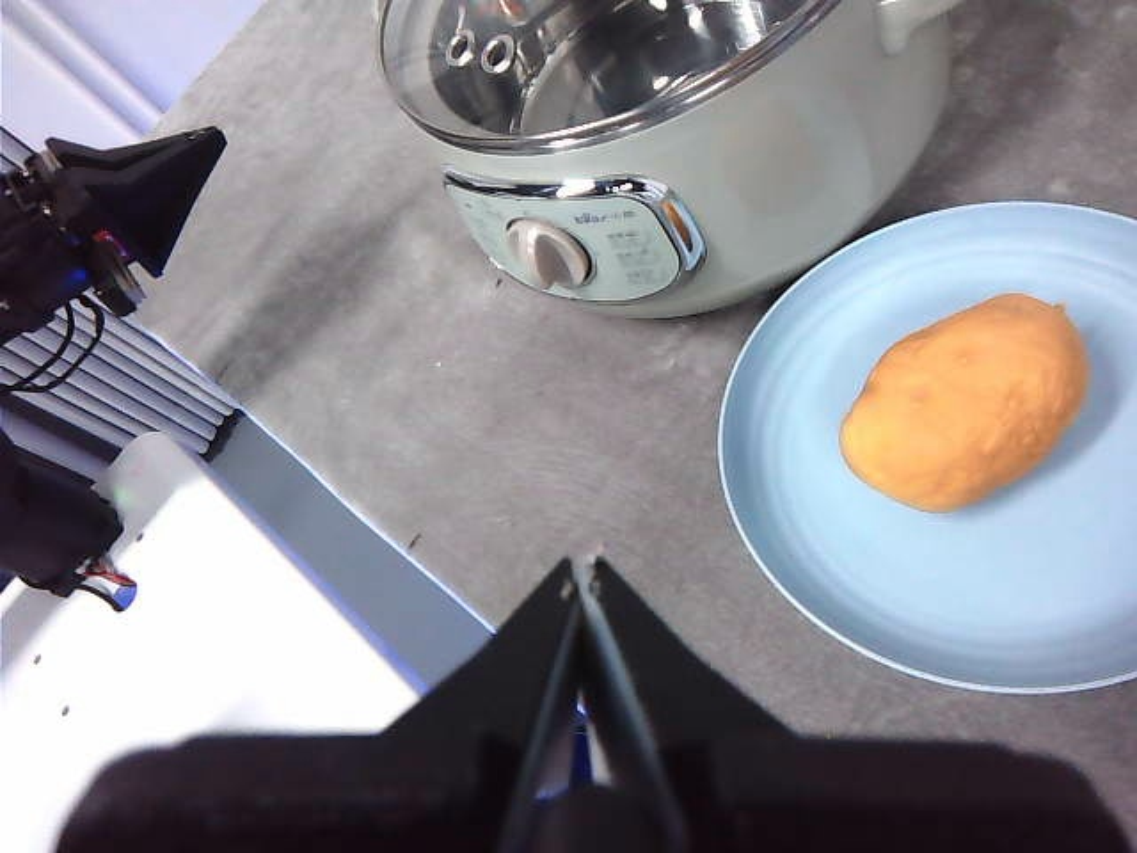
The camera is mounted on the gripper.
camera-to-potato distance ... 10.7 in
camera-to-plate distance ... 11.4 in
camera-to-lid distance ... 16.2 in
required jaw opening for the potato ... 2.4 in
